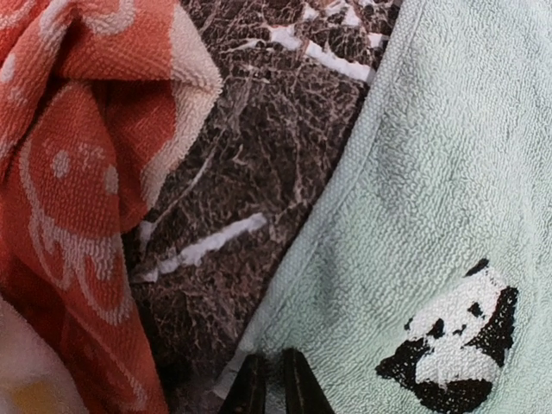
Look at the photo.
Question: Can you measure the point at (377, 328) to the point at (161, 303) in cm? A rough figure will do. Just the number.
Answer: 7

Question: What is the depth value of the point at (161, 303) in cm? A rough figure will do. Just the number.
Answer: 10

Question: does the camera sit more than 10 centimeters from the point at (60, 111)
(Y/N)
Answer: N

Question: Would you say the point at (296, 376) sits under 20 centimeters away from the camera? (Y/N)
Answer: Y

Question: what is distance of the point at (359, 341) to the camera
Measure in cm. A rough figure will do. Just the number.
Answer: 9

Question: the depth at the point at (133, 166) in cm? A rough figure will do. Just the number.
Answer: 8

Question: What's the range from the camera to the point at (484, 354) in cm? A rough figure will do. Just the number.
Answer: 8

